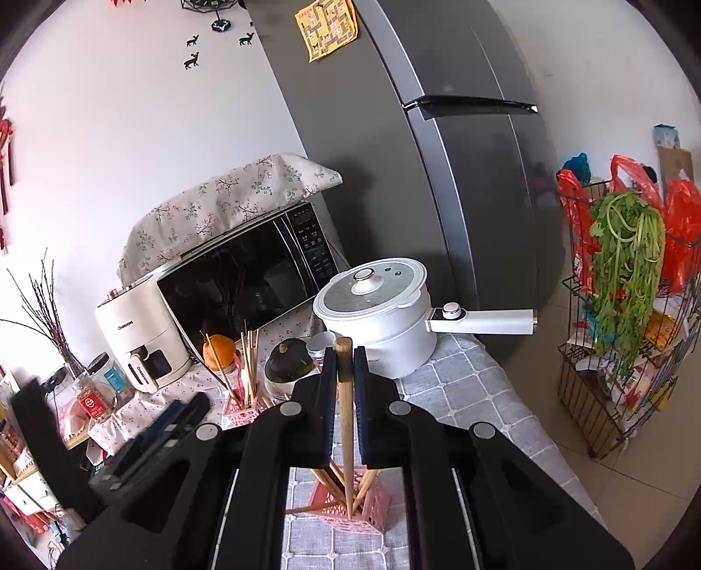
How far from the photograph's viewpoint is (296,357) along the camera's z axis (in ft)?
1.822

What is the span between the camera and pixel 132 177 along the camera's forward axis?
27.56 inches

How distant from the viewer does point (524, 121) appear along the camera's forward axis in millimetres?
651

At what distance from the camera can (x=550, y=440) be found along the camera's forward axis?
0.265 m

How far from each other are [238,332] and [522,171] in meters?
0.964

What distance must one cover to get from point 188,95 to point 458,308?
112.6 centimetres

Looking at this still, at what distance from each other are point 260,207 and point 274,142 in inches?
18.24

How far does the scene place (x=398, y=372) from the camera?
0.504 meters

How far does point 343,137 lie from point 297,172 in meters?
0.209

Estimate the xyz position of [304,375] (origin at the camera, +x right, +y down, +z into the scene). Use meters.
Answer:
(-0.083, 0.175, 0.530)

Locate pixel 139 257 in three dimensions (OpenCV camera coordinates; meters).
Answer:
(-0.447, -0.071, 0.460)

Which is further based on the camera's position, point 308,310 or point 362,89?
point 308,310

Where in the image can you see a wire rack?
(590, 406)

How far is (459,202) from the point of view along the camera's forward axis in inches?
20.15

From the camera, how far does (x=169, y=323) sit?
648 millimetres

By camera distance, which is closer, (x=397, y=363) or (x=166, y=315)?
(x=397, y=363)

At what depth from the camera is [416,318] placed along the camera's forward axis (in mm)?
471
